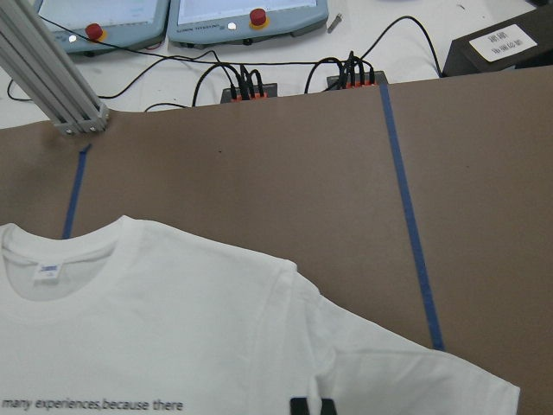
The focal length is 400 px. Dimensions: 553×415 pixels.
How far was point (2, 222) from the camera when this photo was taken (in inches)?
19.52

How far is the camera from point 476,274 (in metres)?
0.398

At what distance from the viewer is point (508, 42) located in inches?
22.95

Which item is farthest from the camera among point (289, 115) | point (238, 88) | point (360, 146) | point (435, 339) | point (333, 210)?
point (238, 88)

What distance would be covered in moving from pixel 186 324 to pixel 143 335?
1.79 inches

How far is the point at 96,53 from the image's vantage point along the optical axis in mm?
772

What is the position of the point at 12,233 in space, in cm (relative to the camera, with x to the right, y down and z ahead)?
(-32.1, 3.3, 48.3)

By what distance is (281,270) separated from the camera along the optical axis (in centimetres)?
42.3

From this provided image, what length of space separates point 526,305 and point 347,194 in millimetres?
206

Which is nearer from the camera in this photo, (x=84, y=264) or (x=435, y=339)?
(x=435, y=339)

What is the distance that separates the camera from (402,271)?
408mm

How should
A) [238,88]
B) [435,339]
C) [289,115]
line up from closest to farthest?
[435,339] < [289,115] < [238,88]

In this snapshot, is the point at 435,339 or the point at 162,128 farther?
the point at 162,128

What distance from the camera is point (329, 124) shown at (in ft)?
1.663

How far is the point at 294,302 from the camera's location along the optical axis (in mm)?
405

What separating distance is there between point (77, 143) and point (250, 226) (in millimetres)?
275

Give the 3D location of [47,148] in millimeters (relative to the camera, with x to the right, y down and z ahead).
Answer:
(-312, -79, 542)

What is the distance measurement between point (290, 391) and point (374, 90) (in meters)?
0.376

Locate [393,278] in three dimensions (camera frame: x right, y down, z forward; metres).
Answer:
(0.118, 0.074, 0.406)

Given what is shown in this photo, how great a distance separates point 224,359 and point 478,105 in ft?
1.372

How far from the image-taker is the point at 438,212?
434mm

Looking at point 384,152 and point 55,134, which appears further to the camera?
point 55,134

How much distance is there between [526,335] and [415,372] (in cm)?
12.5
